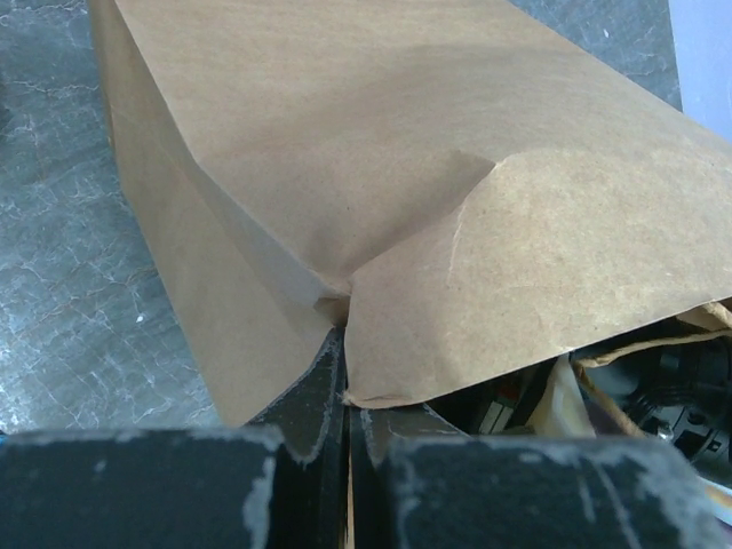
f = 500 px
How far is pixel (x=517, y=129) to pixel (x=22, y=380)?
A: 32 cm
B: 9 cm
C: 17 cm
A
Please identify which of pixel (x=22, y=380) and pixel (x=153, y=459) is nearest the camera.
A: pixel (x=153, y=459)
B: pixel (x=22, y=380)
A
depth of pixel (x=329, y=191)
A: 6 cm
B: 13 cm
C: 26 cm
B
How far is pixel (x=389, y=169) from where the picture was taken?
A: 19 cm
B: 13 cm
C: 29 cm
B
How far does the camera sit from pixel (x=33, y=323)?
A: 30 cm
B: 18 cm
A
